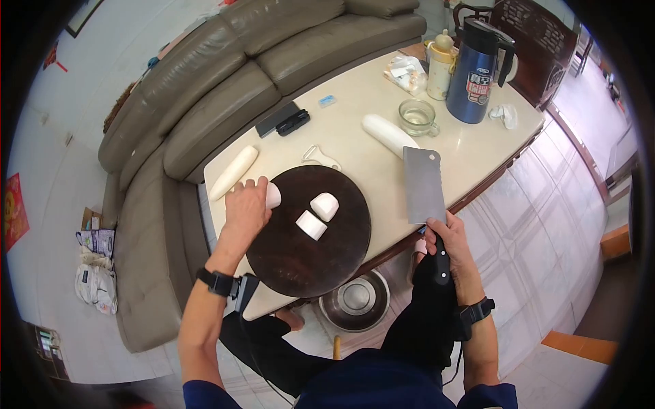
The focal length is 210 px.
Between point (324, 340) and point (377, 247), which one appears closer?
point (377, 247)

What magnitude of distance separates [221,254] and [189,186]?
1.362 meters

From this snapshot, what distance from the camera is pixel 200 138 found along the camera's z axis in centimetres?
99.7

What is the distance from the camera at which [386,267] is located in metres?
0.891

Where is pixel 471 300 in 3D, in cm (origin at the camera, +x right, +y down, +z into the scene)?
(26.4, 15.5, 29.2)

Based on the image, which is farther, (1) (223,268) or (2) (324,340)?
(2) (324,340)

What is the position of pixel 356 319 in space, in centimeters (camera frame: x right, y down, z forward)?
(12.2, 42.4, 77.5)

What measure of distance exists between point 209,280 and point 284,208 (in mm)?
255

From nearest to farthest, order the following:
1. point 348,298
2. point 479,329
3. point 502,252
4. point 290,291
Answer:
point 479,329 → point 290,291 → point 502,252 → point 348,298

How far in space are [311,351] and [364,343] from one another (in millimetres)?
252

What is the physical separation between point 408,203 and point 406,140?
6.78 inches

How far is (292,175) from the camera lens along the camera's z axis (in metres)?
0.518

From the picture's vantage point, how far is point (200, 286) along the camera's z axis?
0.914 feet

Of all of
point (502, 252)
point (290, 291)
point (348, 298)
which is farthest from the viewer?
point (348, 298)

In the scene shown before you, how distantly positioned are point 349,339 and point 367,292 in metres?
0.237

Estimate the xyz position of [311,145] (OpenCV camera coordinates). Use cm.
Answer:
(-4.3, -20.1, 57.9)

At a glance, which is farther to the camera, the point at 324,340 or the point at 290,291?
the point at 324,340

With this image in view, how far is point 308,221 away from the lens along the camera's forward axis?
41.6 cm

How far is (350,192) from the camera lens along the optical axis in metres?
0.462

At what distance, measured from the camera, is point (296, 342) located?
2.909 feet

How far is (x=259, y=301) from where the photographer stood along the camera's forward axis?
1.634ft

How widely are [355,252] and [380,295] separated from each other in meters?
0.521

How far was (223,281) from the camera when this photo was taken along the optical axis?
0.292 meters
